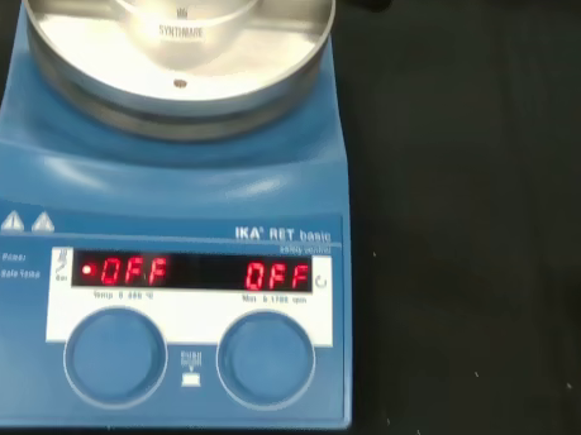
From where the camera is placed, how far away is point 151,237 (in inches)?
13.08

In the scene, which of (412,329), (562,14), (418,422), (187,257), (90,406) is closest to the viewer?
(90,406)

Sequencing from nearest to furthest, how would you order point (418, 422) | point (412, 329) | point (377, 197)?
point (418, 422) < point (412, 329) < point (377, 197)

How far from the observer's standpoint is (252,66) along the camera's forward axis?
342 millimetres

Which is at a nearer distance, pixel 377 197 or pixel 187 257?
pixel 187 257

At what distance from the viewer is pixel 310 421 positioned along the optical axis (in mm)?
324

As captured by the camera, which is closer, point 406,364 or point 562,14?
point 406,364

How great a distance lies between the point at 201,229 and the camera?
0.337 metres

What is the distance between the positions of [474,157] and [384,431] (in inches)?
6.90

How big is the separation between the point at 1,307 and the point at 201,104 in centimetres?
11.9

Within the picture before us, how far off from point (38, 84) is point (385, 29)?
234 millimetres

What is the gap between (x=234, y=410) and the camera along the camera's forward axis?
32.0cm

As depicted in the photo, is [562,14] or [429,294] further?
[562,14]

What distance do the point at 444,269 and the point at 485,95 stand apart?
5.12 inches

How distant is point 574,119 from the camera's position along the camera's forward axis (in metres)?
0.480

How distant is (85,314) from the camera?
0.319 meters

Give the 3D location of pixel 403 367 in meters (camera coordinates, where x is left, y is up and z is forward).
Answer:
(-0.054, -0.072, 0.373)

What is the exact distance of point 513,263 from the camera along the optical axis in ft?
1.364

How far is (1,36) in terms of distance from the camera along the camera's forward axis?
445 mm

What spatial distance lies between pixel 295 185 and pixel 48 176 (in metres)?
0.109

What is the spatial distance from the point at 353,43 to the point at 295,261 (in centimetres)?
19.7

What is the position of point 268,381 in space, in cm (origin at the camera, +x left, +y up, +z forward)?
(0.9, -6.9, 32.3)

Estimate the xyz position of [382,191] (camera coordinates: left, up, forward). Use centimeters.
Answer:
(-5.1, 1.4, 42.7)
